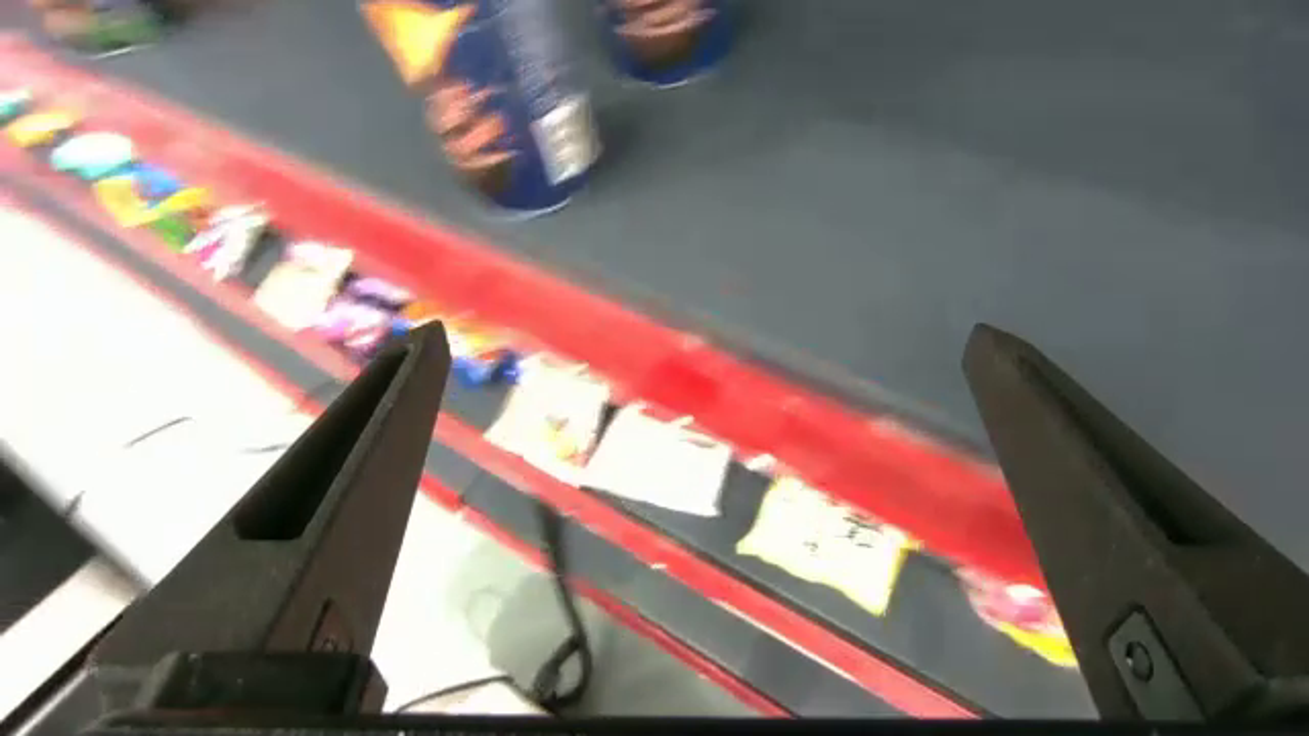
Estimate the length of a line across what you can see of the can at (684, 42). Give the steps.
Physical size ≈ 6.1 cm
Edges: (608, 42), (729, 42)
Apparent size = 729 - 608 = 121 px
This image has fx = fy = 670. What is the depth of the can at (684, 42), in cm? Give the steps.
Distance from the camera = focal length * physical size / apparent size = 670 * 6.1 / 121 = 33.8 cm
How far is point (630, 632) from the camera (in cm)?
109.0
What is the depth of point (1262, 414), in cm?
21.7
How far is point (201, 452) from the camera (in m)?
1.509
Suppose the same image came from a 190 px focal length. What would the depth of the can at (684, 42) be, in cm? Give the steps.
Distance from the camera = focal length * physical size / apparent size = 190 * 6.1 / 121 = 9.6 cm
